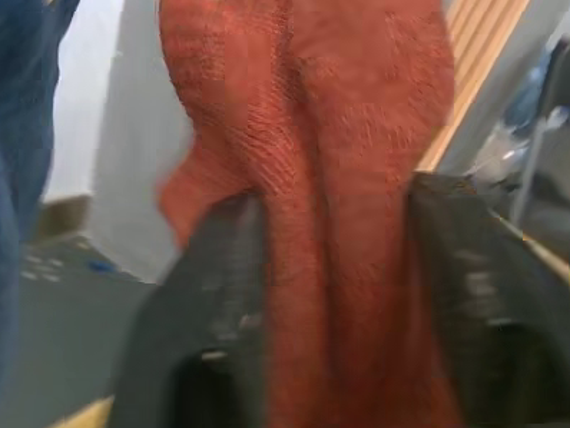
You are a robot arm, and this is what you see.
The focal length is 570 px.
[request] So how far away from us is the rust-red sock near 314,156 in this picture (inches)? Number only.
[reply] 3.8
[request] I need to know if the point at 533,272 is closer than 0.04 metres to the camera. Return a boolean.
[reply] false
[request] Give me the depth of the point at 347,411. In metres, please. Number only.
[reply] 0.104
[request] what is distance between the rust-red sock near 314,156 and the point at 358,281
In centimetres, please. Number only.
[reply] 2.3
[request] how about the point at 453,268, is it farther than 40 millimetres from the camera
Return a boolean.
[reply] true
